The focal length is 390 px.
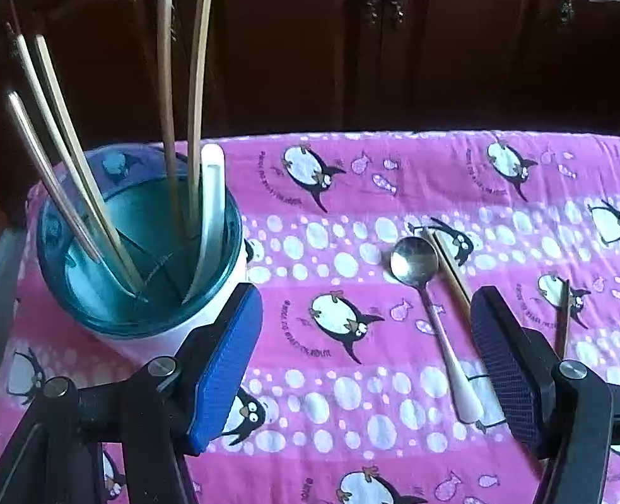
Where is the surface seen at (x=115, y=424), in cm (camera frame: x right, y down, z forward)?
(-4.4, 3.9, 7.3)

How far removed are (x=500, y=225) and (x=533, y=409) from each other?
0.294m

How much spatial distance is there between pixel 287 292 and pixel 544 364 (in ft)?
0.803

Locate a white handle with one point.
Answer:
(209, 222)

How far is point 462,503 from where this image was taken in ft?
0.644

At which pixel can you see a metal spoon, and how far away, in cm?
(414, 267), 31.2 cm

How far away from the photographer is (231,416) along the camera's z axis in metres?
0.249

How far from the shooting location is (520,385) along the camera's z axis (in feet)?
0.250

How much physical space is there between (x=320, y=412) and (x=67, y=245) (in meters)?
0.191

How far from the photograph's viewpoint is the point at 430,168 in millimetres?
334

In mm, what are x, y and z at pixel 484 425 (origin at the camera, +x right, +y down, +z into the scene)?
(113, 123, 228)

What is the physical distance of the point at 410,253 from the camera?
1.046 ft

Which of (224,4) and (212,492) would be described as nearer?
(212,492)

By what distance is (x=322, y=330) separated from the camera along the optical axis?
0.287 m

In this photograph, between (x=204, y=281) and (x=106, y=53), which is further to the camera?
(x=106, y=53)

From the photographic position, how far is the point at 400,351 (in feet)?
0.889

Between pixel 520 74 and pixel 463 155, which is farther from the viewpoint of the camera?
pixel 520 74

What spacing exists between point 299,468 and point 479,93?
82.7 centimetres

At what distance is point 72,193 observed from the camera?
202 mm
